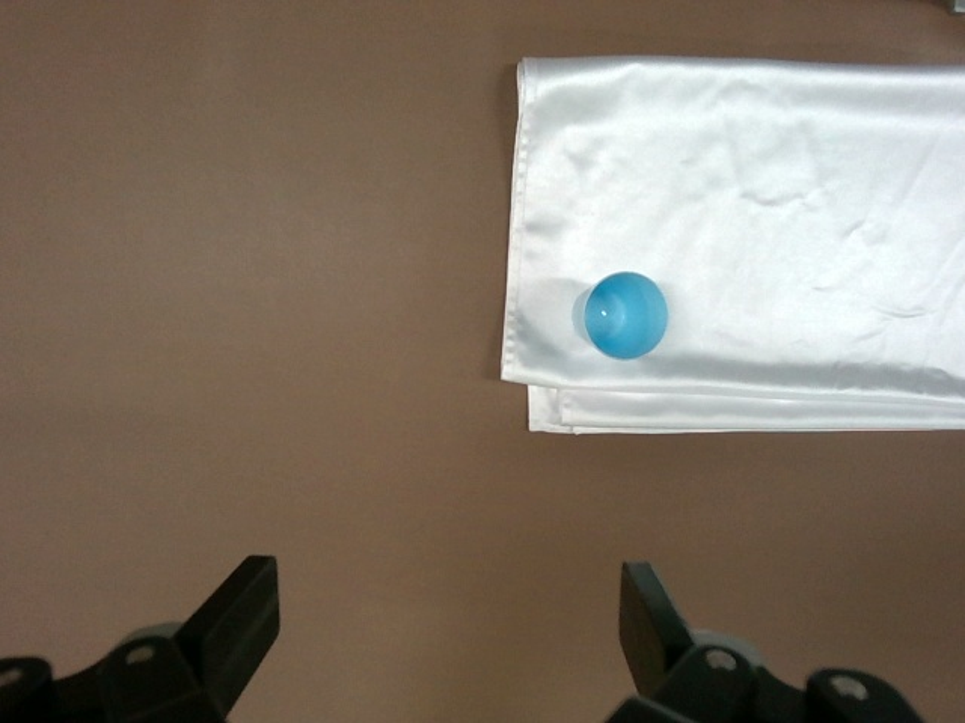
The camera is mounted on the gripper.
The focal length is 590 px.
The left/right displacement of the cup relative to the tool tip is 5.1 inches to the right.
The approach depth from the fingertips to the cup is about 14.0 inches.
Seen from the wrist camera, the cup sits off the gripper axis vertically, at 3.0 inches up.
